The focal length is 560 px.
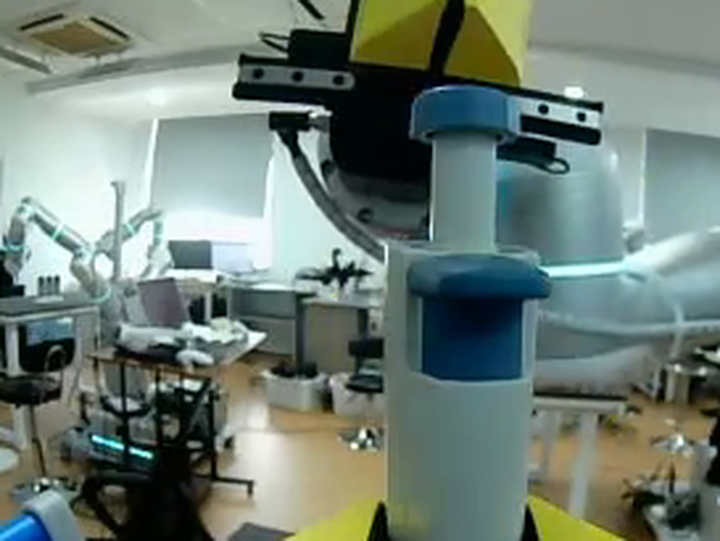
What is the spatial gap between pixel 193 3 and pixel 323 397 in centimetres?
276.5

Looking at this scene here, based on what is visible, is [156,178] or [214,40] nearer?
[214,40]

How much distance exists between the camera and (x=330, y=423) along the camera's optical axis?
3545 mm

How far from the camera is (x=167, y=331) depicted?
6.722ft

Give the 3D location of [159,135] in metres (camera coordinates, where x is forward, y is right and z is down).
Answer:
(5.927, -2.291, -1.507)

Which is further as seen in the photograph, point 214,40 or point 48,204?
point 48,204

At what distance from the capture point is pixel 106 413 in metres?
2.561

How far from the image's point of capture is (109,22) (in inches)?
131.39

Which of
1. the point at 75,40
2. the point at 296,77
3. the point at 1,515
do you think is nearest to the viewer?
the point at 296,77

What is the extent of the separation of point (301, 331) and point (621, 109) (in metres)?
3.256

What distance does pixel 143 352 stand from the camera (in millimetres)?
1898

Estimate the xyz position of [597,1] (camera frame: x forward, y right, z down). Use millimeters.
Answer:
(2690, 1276, -1544)

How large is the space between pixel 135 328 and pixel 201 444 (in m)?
1.079

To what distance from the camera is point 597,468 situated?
286.1 centimetres

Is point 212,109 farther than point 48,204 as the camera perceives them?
Yes

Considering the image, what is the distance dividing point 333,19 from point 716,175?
384.6 centimetres

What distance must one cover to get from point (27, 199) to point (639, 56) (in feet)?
12.304

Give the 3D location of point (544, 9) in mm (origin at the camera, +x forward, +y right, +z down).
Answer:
(2940, 1041, -1571)

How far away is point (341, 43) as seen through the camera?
0.626 feet

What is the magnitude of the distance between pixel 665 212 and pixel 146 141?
18.742 feet

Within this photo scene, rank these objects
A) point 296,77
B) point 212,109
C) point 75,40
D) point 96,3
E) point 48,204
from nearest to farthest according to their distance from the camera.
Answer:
point 296,77 → point 96,3 → point 75,40 → point 48,204 → point 212,109

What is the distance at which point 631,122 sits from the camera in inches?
183.13

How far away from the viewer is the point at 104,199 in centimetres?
573.4
